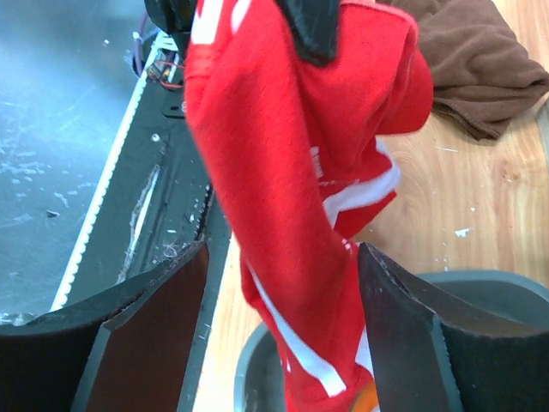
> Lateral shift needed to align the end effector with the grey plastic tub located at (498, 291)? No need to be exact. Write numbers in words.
Right by one hundred sixty-three millimetres
